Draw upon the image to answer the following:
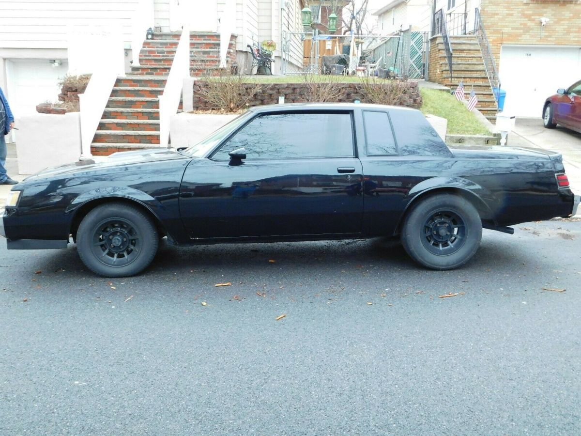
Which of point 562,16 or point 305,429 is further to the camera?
point 562,16

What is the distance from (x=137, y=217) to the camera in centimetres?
532

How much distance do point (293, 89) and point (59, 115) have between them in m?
4.49

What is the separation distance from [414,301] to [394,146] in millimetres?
1526

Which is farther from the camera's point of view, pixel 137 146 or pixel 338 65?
pixel 338 65

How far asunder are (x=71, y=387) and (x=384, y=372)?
6.18 feet

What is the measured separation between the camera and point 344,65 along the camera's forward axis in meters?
18.4

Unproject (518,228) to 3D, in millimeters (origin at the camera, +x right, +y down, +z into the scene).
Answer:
(2916, 139, 7586)

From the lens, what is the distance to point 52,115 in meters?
10.8

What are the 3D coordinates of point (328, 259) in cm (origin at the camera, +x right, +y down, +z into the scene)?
(40, 43, 613)

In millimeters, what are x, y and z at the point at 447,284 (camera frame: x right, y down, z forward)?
(1424, 599, 5383)

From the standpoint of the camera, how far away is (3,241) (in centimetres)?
688

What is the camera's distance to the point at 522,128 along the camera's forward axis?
53.0ft

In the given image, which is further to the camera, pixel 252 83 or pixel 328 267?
pixel 252 83

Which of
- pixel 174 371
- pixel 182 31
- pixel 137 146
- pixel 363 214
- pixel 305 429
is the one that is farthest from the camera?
pixel 182 31

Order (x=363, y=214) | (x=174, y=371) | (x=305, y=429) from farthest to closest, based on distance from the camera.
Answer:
1. (x=363, y=214)
2. (x=174, y=371)
3. (x=305, y=429)

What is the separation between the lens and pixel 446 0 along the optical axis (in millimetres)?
22641

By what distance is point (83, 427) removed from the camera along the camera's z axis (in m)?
3.09

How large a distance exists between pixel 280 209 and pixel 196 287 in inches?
40.5

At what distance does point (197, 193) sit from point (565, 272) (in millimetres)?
3581

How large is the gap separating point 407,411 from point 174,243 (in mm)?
2950

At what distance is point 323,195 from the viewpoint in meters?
5.45

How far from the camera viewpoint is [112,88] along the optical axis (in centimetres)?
1262
